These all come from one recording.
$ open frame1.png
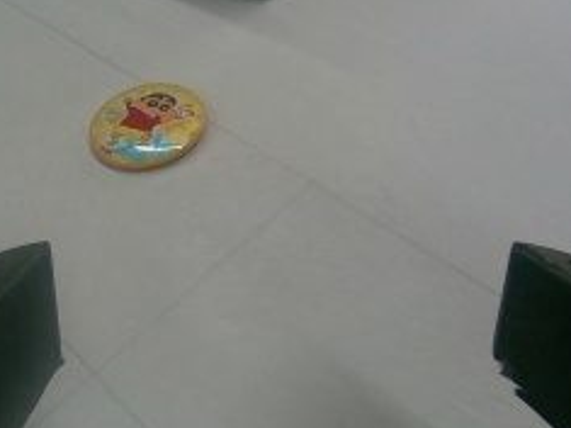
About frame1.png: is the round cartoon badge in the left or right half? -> Left.
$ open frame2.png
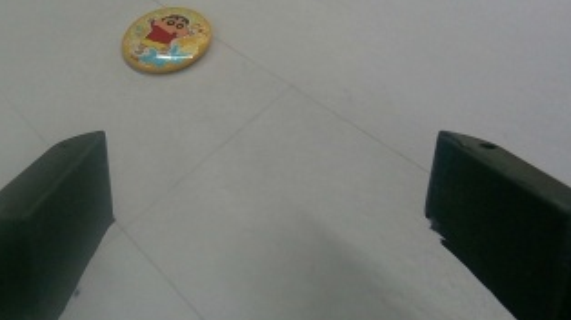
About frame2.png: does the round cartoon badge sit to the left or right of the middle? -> Left.
